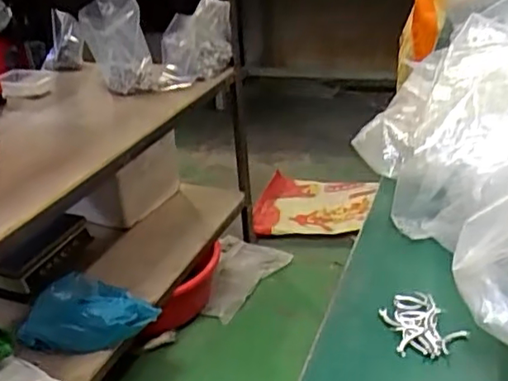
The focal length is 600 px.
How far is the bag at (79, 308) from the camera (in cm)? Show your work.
Opposite edges: (29, 313), (160, 313)
True size ≈ 27.8 cm
Size in pixels = 160 - 29 = 131 px
Distance from the camera = focal length × true size / size in pixels = 600 × 27.8 / 131 = 127.3 cm
